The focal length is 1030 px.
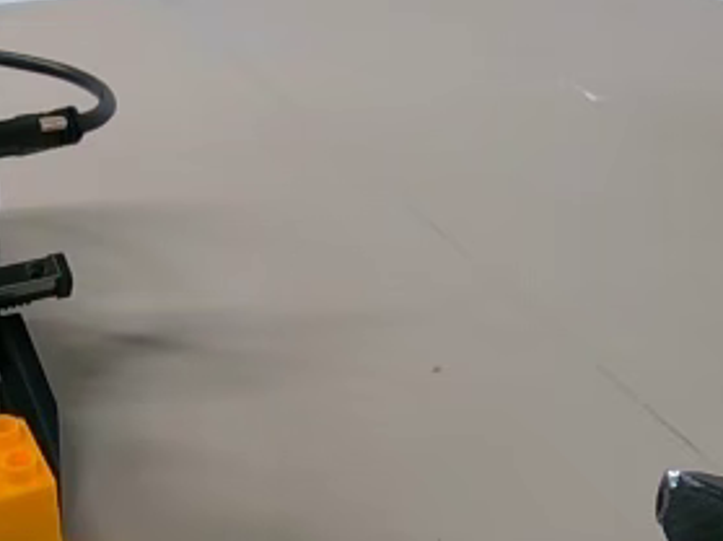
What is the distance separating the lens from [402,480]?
31.7 centimetres

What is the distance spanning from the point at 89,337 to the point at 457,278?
0.151 meters

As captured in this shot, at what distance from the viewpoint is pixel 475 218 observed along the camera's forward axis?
475 millimetres

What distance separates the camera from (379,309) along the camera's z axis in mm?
404

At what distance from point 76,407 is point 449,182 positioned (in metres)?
0.236

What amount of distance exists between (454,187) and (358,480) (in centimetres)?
21.9

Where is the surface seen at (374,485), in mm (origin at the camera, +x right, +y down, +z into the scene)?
(4, 66, 313)

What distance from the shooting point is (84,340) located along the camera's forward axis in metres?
0.368

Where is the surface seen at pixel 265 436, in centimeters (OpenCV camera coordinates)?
(-3.1, 5.4, 32.9)

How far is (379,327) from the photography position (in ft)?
1.288

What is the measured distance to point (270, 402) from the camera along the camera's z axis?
0.345m

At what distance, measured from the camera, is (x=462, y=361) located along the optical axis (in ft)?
1.238

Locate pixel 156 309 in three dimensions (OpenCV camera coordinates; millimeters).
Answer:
(-79, 15, 391)

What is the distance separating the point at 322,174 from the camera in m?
0.505

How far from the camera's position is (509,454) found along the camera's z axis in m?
0.332
